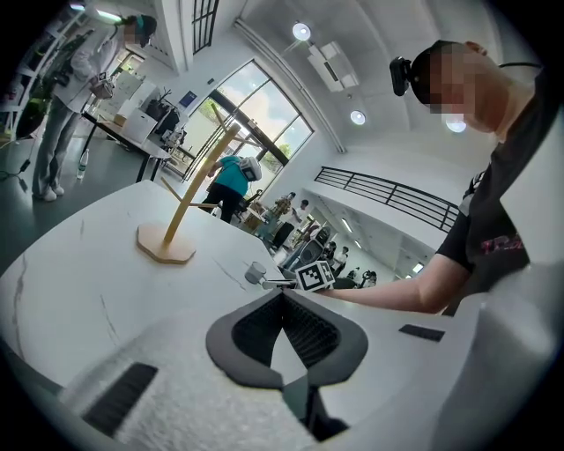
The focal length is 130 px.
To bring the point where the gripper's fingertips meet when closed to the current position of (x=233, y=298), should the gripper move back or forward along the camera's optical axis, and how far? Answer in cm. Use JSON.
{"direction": "forward", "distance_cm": 18.8}

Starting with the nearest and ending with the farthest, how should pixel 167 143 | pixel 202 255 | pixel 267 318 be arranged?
pixel 267 318 < pixel 202 255 < pixel 167 143

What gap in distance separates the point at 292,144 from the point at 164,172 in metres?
4.083

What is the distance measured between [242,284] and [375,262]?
20.136ft

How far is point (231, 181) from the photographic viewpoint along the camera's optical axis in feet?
5.348

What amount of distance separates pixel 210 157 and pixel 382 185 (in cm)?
433.2

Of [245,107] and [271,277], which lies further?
[245,107]

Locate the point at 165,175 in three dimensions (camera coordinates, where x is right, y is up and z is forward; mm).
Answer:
(-2824, 1168, 2523)

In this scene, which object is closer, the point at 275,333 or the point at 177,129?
the point at 275,333

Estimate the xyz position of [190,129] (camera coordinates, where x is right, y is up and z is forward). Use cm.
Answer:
(-257.3, 266.7, 287.5)

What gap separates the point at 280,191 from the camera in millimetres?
4762

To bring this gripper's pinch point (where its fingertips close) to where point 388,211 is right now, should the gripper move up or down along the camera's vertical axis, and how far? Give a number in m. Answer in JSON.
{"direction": "up", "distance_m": 0.357}

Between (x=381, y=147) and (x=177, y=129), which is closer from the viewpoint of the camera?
(x=177, y=129)

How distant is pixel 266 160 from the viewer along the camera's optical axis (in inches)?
168.97

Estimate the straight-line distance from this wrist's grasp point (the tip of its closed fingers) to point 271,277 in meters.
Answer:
0.447

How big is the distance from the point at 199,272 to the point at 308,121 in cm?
545.0

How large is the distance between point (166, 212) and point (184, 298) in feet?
1.097

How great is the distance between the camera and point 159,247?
0.782 ft

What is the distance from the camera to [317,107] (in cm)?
345.3

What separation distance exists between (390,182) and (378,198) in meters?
0.601

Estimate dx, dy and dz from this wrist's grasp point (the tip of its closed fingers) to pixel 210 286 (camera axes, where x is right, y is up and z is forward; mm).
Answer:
(-177, -97, 167)

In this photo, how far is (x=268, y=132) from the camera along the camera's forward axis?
3845 millimetres

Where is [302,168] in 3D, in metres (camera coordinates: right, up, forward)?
(0.790, 2.063, 4.737)

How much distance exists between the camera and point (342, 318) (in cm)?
6.0

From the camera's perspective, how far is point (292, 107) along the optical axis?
3.702 metres

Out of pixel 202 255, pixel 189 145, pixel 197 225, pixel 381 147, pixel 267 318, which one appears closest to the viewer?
pixel 267 318

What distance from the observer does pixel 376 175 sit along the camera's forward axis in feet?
11.190
